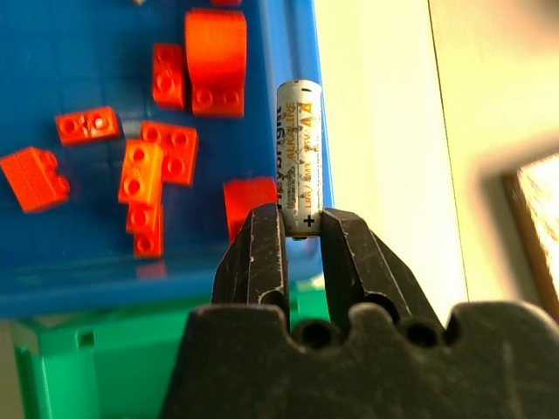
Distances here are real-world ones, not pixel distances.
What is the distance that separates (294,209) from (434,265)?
0.16 meters

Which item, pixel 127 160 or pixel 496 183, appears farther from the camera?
pixel 496 183

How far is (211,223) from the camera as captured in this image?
0.20 metres

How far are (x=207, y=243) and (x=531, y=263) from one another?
0.700 feet

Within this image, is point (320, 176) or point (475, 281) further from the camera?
point (475, 281)

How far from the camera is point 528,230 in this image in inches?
8.61

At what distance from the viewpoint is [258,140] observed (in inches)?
8.18

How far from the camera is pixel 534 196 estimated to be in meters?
0.21

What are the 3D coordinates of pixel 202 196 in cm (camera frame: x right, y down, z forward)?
(-4.3, -0.7, 20.2)

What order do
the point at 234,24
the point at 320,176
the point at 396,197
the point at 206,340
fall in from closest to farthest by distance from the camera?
1. the point at 206,340
2. the point at 320,176
3. the point at 234,24
4. the point at 396,197

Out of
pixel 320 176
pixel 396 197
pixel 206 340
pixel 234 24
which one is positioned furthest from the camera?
pixel 396 197

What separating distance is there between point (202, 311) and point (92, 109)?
18.3 cm

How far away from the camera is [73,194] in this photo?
7.67 inches

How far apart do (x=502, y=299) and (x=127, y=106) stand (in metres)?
0.27

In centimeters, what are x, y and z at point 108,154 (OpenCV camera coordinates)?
(-9.6, -3.2, 19.8)

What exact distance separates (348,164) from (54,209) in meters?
0.17

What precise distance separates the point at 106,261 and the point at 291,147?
0.14 m

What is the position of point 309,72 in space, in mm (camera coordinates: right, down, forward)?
(18, -72, 182)

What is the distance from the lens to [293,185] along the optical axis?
4.22 inches

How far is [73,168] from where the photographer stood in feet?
0.64

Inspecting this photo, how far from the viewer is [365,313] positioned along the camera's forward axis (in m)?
0.06

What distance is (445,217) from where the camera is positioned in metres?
0.23

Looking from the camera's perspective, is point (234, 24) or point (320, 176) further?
point (234, 24)
